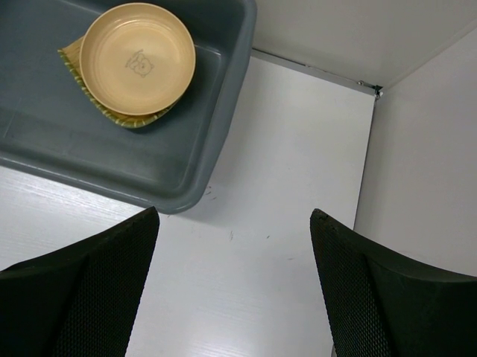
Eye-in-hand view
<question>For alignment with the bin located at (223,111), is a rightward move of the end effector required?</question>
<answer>No</answer>
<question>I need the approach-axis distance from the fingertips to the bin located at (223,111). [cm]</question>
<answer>It's 25.7 centimeters.</answer>
